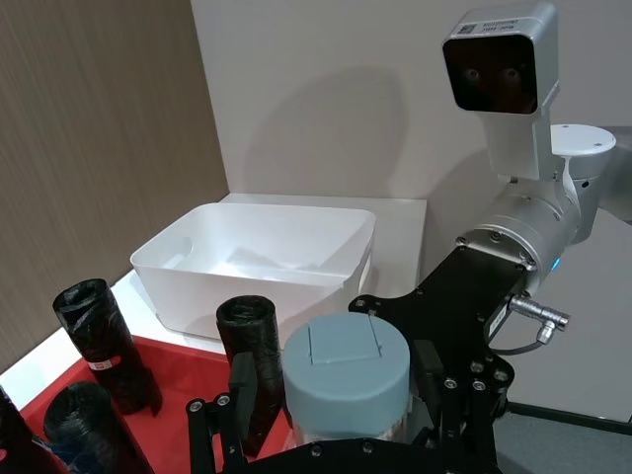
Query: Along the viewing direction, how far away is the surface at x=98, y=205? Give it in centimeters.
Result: 63.0 centimeters.
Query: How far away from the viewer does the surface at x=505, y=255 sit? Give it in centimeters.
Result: 23.3 centimeters.
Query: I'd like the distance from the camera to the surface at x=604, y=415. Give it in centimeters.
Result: 103.9 centimeters.
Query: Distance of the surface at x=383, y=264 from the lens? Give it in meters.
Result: 0.675 meters.
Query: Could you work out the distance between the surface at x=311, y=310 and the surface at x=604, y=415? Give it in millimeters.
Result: 1060 millimeters.
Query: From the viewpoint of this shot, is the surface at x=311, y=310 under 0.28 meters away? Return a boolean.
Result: False
